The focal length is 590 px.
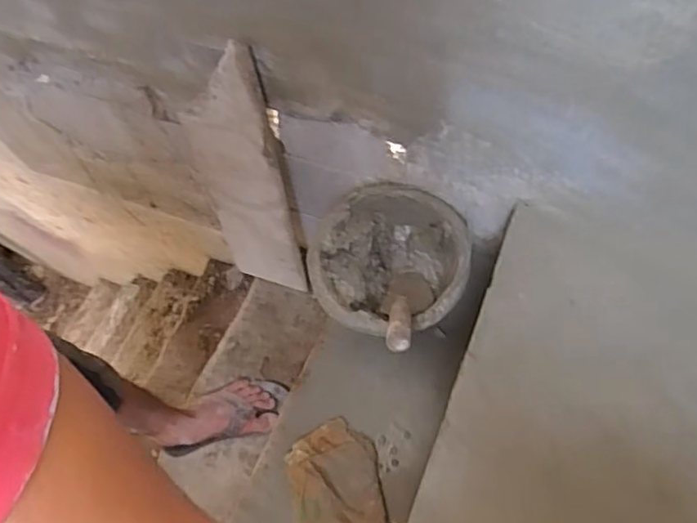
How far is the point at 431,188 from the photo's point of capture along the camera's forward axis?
37.60 inches

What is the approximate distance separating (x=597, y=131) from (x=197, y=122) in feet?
2.219

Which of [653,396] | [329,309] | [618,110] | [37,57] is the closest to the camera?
[618,110]

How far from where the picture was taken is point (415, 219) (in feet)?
3.285

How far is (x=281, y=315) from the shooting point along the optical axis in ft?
4.428

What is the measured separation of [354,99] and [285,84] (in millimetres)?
114

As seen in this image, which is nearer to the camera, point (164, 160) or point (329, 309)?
point (329, 309)

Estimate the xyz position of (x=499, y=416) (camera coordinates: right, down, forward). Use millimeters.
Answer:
(193, 198, 739)

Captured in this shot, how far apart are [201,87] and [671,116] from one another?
69.4 cm

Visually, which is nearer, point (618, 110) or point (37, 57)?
point (618, 110)

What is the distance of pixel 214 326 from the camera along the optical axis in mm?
1640

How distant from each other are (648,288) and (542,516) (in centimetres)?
33.5

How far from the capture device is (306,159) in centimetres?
105.9

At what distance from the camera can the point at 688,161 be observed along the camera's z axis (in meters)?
0.665

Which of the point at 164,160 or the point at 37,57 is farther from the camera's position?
the point at 164,160

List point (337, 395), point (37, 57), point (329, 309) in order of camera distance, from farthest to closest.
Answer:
point (37, 57)
point (337, 395)
point (329, 309)

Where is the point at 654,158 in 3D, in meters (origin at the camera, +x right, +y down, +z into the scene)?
(0.368, -0.124, 0.683)

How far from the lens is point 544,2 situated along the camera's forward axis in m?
0.576

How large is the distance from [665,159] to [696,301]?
20.9 cm

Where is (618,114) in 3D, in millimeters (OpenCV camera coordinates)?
(311, -168, 655)

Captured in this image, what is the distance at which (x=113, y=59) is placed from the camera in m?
1.044

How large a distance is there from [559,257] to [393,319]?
25.7 centimetres

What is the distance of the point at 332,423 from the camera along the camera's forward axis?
98.8cm
